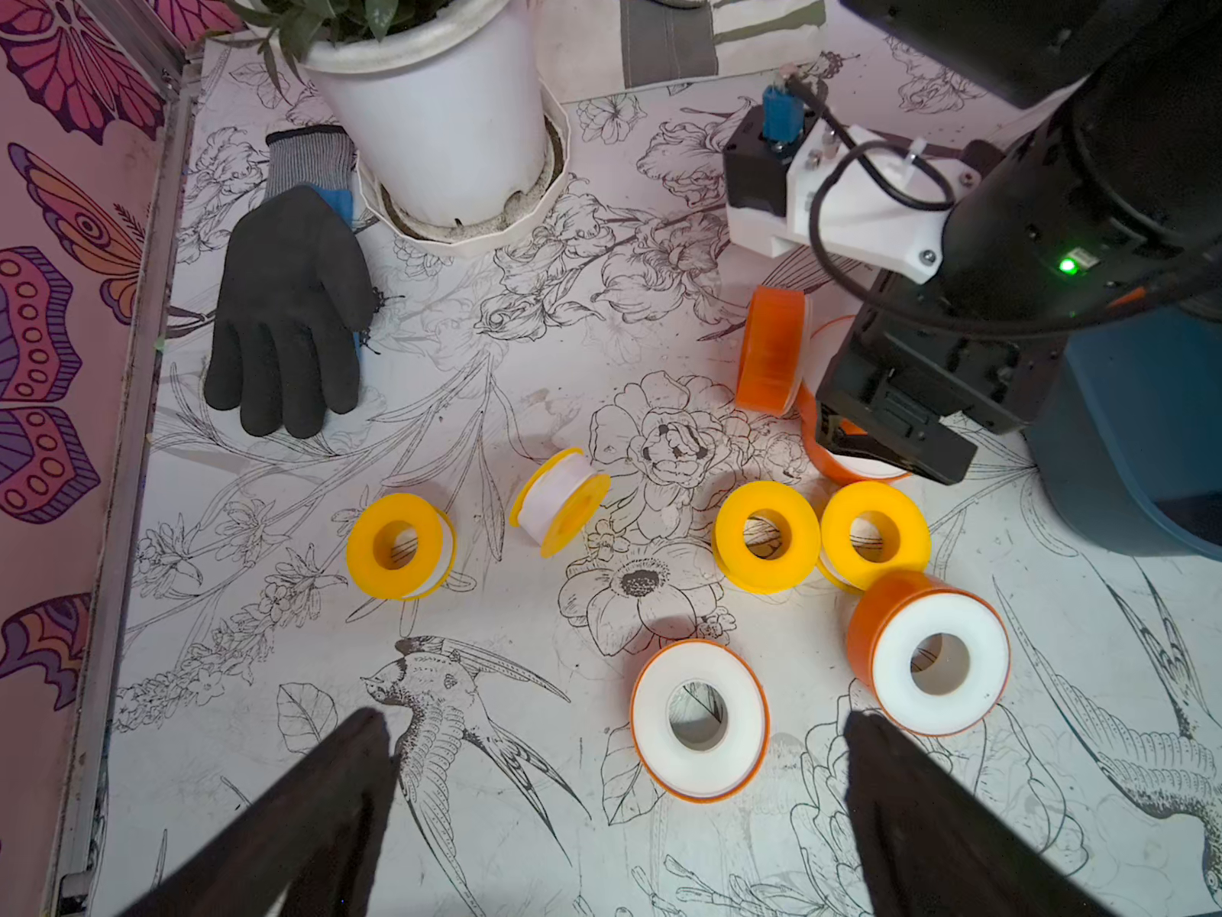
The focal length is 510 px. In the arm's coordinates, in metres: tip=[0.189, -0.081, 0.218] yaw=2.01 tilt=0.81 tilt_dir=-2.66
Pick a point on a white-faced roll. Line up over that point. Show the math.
White-faced roll: at (653, 716)
Going straight down, the gripper lands at: (638, 678)
Offset right in the image ~ 0.008 m
Offset up in the image ~ -0.018 m
Image right, in the arm's axes = (cos(yaw), sin(yaw)) = (cos(2.01), sin(2.01)) = (-0.425, 0.905)
Image up, in the arm's axes = (-sin(yaw), cos(yaw)) = (-0.905, -0.425)
Move = offset right * image right + offset up * image up = 0.008 * (-0.425, 0.905) + (-0.018) * (-0.905, -0.425) = (0.013, 0.015) m
Target = tip + move = (0.189, -0.081) + (0.013, 0.015) = (0.202, -0.066) m
Length of the move = sqrt(0.013**2 + 0.015**2) = 0.01985 m
Lined up already (within 0.02 m)? 0.01985 < 0.02, so yes
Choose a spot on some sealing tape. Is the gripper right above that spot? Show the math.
Sealing tape: at (729, 540)
Going straight down, the gripper lands at: (638, 678)
Offset right in the image ~ 0.054 m
Offset up in the image ~ 0.068 m
Image right, in the arm's axes = (cos(yaw), sin(yaw)) = (cos(2.01), sin(2.01)) = (-0.425, 0.905)
Image up, in the arm's axes = (-sin(yaw), cos(yaw)) = (-0.905, -0.425)
Move = offset right * image right + offset up * image up = 0.054 * (-0.425, 0.905) + 0.068 * (-0.905, -0.425) = (-0.084, 0.020) m
Target = tip + move = (0.189, -0.081) + (-0.084, 0.020) = (0.105, -0.061) m
Length of the move = sqrt((-0.084)**2 + 0.020**2) = 0.086 m
Lined up (within 0.02 m)? 0.086 >= 0.02, so no
